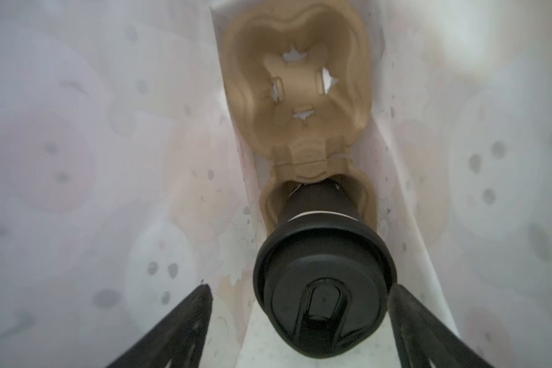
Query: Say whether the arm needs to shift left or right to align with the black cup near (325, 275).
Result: right
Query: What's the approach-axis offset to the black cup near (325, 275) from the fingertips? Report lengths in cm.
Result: 2.1 centimetres
